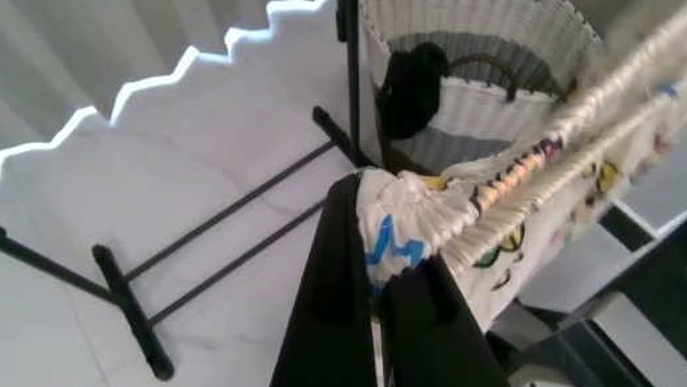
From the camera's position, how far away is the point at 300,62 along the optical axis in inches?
56.35

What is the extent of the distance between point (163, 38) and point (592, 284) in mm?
1318

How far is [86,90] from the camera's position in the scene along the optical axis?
1.182 metres

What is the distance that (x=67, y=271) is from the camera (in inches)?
31.49

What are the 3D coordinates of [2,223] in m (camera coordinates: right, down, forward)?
(-0.940, 0.082, 1.151)

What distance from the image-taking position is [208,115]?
133.3 cm

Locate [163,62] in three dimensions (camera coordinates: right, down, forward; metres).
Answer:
(-0.538, -0.393, 1.281)

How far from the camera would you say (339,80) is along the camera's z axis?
1.395 metres

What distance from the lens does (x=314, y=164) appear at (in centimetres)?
124.9

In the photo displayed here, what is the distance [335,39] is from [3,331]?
4.158 ft

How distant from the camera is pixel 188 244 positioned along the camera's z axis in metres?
1.135

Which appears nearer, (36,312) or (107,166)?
(36,312)

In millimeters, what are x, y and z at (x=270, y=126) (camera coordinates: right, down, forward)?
(-222, -204, 1316)

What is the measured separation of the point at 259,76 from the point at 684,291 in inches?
48.00

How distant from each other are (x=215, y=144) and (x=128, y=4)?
0.425 meters

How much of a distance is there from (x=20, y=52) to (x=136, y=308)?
0.684m

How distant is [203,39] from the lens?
4.364 feet

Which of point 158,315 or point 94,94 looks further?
point 94,94

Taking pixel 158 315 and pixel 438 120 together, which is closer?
pixel 438 120

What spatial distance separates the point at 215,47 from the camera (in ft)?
4.475

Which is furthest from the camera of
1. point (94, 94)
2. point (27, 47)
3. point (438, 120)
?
point (94, 94)

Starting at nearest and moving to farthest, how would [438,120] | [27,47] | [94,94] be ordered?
[438,120]
[27,47]
[94,94]

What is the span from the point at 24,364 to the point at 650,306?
1.239 m
